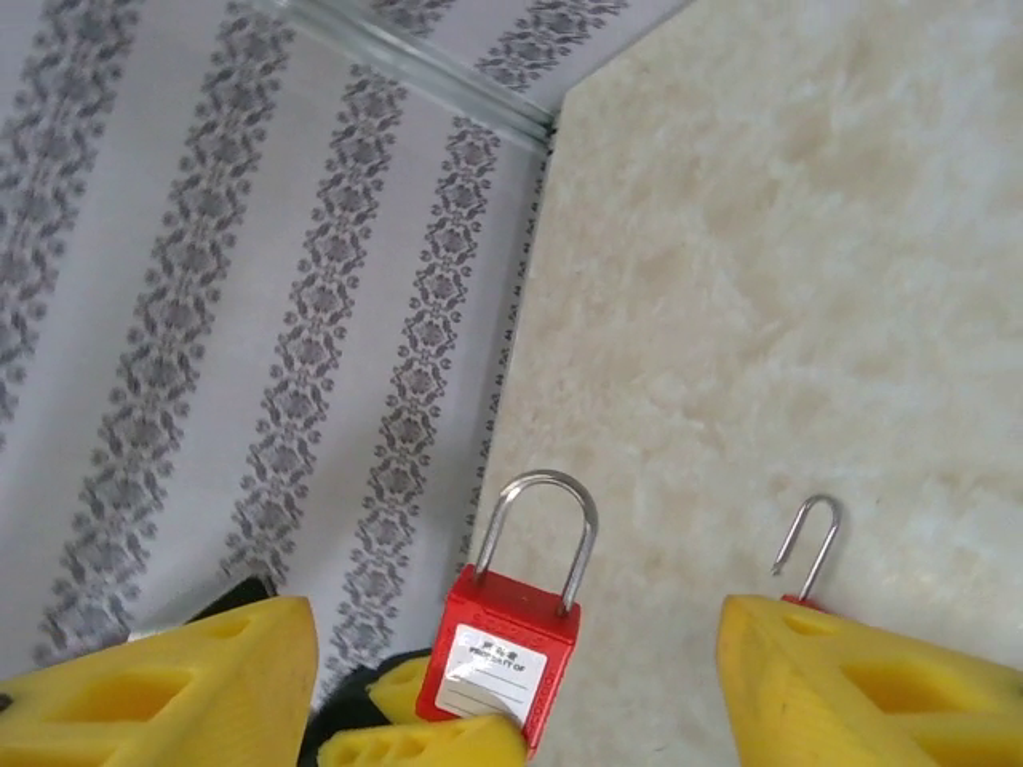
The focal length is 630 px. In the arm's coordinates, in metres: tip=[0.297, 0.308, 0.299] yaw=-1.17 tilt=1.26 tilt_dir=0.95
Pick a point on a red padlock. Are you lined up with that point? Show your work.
Red padlock: at (811, 502)
Spot straight below the gripper: right of the picture
Error right in the picture ≈ -0.121 m
Error up in the picture ≈ 0.102 m
Picture right, in the arm's axes = (cos(yaw), sin(yaw)) = (cos(-1.17), sin(-1.17)) = (0.390, -0.921)
Picture up, in the arm's axes = (-sin(yaw), cos(yaw)) = (0.921, 0.390)
Move = error right · picture right + error up · picture up = -0.121 · (0.390, -0.921) + 0.102 · (0.921, 0.390) = (0.047, 0.151) m
New position = tip + move = (0.297, 0.308) + (0.047, 0.151) = (0.344, 0.459) m
Length of the move = √(0.047² + 0.151²) = 0.158 m
Lined up (within 0.02 m)? 0.158 ≥ 0.02, so no
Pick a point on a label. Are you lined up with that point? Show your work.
Label: at (491, 675)
Spot straight below the gripper: right of the picture
Error right in the picture ≈ -0.086 m
Error up in the picture ≈ 0.000 m
Picture right, in the arm's axes = (cos(yaw), sin(yaw)) = (cos(-1.17), sin(-1.17)) = (0.390, -0.921)
Picture up, in the arm's axes = (-sin(yaw), cos(yaw)) = (0.921, 0.390)
Move = error right · picture right + error up · picture up = -0.086 · (0.390, -0.921) + 0.000 · (0.921, 0.390) = (-0.034, 0.079) m
New position = tip + move = (0.297, 0.308) + (-0.034, 0.079) = (0.263, 0.387) m
Length of the move = √((-0.034)² + 0.079²) = 0.086 m
Lined up (within 0.02 m)? 0.086 ≥ 0.02, so no
